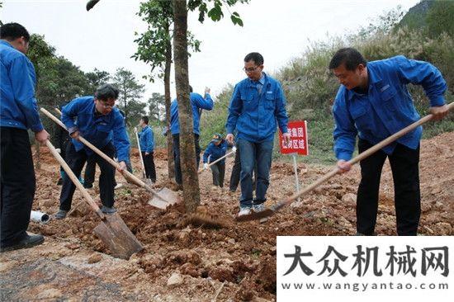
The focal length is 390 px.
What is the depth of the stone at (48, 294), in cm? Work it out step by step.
Edge pixels: (38, 293), (62, 295)
Actual span ~ 14.2 cm
Span in the image = sqrt((62 - 38)**2 + (295 - 293)**2) = 24 px
Depth = focal length * actual span / span in the image = 390 * 14.2 / 24 = 230.8 cm
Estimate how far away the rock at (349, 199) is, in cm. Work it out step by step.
Edge pixels: (341, 199), (356, 199)
Actual span ~ 20.7 cm
Span in the image = 356 - 341 = 15 px
Depth = focal length * actual span / span in the image = 390 * 20.7 / 15 = 538.2 cm
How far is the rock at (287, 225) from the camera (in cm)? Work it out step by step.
Edge pixels: (279, 226), (293, 222)
Actual span ~ 13.4 cm
Span in the image = sqrt((293 - 279)**2 + (226 - 222)**2) = 15 px
Depth = focal length * actual span / span in the image = 390 * 13.4 / 15 = 348.4 cm
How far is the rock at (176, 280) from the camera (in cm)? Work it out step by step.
Edge pixels: (167, 280), (183, 280)
Actual span ~ 9.5 cm
Span in the image = 183 - 167 = 16 px
Depth = focal length * actual span / span in the image = 390 * 9.5 / 16 = 231.6 cm
